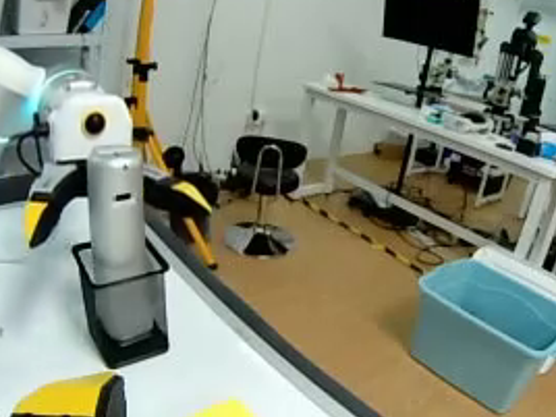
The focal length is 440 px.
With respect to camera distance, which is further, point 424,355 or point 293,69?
point 293,69

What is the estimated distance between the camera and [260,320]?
19.07 inches

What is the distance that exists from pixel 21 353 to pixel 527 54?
3992mm

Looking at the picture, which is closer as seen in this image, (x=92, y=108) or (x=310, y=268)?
(x=92, y=108)

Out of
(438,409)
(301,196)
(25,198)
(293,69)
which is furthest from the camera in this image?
(293,69)

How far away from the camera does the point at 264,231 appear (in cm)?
229.2

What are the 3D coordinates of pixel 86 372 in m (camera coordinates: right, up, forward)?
(-0.191, -0.154, 0.373)

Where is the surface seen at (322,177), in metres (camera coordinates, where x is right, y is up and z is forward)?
(0.325, 0.228, 3.193)

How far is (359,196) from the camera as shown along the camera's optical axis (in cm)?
302.0

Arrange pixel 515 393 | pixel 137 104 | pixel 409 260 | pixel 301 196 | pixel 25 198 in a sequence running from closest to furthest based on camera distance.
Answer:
pixel 25 198 → pixel 515 393 → pixel 137 104 → pixel 409 260 → pixel 301 196

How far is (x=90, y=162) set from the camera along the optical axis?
0.344 metres

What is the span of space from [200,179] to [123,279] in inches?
72.56

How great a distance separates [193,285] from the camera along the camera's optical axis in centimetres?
53.0

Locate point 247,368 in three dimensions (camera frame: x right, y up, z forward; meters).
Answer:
(-0.034, -0.156, 0.411)

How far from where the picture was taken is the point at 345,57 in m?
3.367

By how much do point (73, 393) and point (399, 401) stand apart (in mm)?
1453

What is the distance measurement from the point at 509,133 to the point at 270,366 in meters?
2.166

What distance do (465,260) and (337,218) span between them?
116.3 cm

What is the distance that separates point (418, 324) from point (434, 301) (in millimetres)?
141

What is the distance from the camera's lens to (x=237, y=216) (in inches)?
100.51

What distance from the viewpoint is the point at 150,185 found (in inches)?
15.91

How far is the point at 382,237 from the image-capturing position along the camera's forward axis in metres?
2.469

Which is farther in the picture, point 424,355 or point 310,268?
point 310,268
